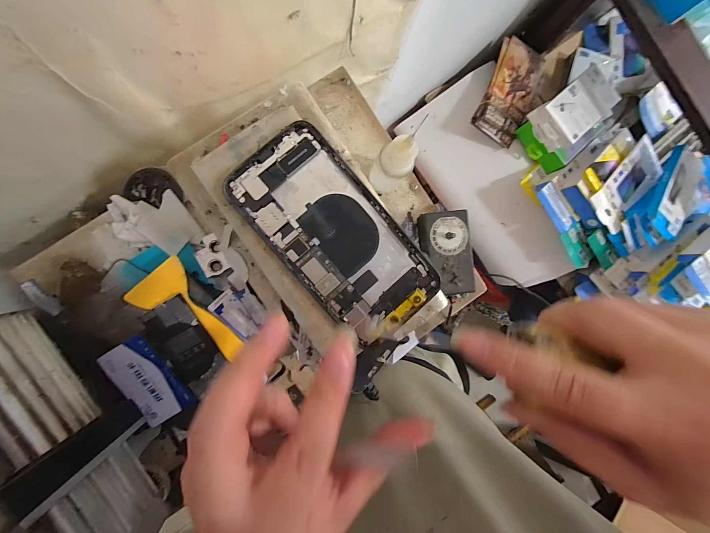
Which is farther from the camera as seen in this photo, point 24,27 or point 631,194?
point 631,194

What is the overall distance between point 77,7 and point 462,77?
824mm

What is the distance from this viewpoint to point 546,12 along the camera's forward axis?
0.683 metres

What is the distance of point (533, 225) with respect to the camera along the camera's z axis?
2.745 ft

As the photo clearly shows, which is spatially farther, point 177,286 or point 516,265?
point 516,265

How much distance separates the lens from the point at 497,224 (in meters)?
0.817

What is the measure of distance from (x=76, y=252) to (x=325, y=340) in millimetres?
299

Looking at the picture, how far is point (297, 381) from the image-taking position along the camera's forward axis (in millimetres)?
335

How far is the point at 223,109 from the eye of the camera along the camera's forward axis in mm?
378

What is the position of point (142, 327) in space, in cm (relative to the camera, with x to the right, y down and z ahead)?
(-20.2, 5.8, 28.5)

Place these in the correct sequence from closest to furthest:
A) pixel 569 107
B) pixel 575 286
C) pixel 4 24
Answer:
pixel 4 24 → pixel 569 107 → pixel 575 286

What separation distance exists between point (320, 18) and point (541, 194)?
0.619 m

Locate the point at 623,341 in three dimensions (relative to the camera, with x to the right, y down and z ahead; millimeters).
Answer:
(120, 33, 134)

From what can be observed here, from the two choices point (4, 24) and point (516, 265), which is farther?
point (516, 265)

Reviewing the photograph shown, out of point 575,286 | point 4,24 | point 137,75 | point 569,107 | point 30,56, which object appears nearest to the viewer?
point 4,24

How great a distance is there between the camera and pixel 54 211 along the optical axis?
0.366 metres

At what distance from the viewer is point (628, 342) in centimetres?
13.2

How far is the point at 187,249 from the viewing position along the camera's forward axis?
12.10 inches

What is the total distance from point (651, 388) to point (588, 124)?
0.785 metres

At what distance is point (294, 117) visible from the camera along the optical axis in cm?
20.6

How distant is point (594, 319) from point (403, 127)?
80.0cm

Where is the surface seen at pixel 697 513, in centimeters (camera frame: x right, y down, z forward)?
(13.7, 9.9, 12.0)

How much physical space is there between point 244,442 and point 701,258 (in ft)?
2.944
